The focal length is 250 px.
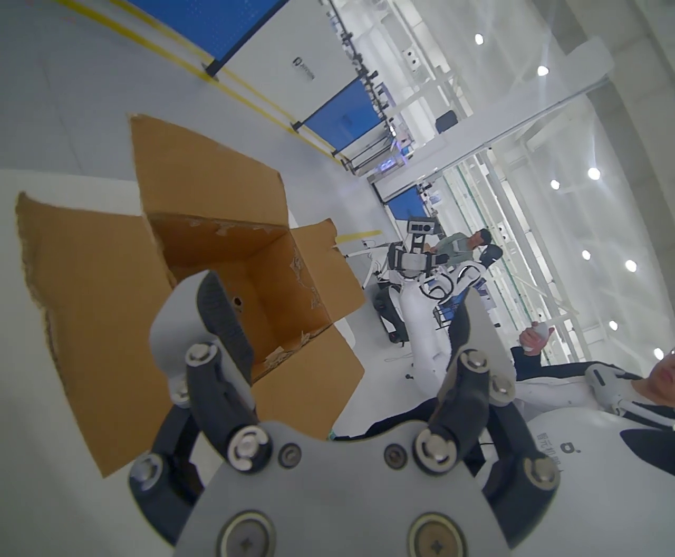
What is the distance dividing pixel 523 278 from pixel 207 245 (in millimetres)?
6280

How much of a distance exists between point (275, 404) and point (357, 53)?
3.390 m

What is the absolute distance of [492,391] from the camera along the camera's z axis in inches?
3.04

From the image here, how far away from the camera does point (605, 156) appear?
11.645ft

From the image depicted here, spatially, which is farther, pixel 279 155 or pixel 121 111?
pixel 279 155

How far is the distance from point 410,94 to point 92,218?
597.8 cm

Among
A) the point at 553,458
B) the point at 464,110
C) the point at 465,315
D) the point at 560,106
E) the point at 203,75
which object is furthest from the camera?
the point at 464,110

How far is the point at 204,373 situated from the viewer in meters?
0.075

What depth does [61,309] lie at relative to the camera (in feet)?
0.582

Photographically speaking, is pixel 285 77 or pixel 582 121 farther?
pixel 582 121

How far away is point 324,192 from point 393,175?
2.939m

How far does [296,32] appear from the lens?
201.4 centimetres

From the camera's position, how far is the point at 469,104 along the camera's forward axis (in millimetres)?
4751

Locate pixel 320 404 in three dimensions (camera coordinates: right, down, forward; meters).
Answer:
(-0.031, 0.190, 0.378)

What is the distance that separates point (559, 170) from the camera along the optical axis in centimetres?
457.7

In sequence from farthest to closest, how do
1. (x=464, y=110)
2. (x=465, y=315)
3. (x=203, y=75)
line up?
(x=464, y=110) > (x=203, y=75) > (x=465, y=315)

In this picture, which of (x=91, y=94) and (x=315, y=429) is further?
(x=91, y=94)

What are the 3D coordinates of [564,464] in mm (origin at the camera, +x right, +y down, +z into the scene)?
(279, 233, 288)

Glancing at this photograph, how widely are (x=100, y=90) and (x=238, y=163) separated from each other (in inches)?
53.26

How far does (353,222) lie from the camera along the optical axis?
375.8 centimetres

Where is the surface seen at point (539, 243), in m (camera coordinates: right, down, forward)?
(4.046, -0.725, 5.014)

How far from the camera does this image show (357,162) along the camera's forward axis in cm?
515.7

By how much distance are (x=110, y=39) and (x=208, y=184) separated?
1.790 meters
